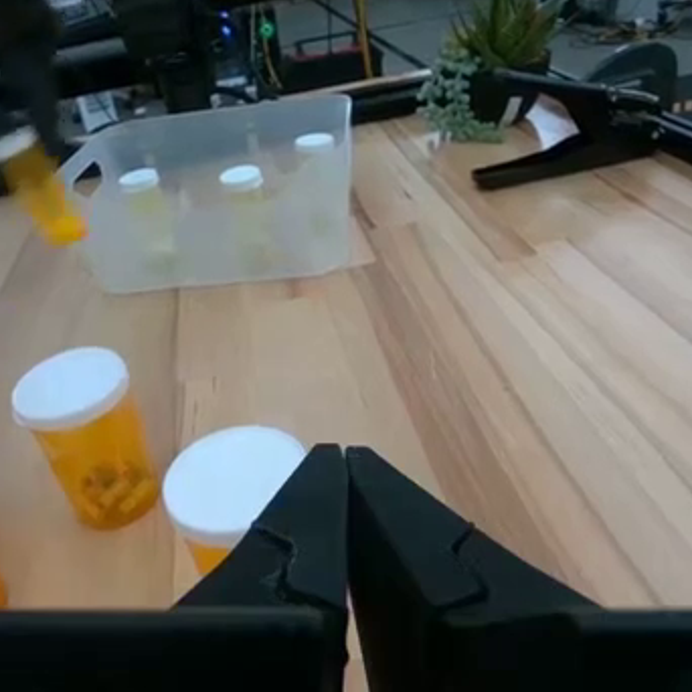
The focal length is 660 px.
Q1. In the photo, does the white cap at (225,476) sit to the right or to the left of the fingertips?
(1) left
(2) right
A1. (1)

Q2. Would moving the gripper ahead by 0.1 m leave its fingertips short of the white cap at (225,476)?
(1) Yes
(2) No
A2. (2)

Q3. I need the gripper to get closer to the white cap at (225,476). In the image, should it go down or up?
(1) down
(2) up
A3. (1)

